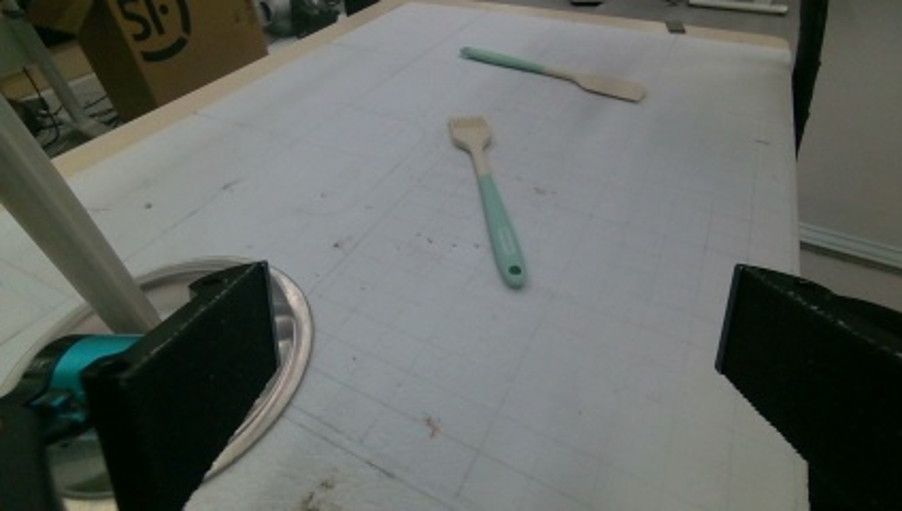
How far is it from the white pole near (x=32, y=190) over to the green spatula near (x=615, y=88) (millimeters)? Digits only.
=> 442
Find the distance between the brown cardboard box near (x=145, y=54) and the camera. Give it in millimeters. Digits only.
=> 1407
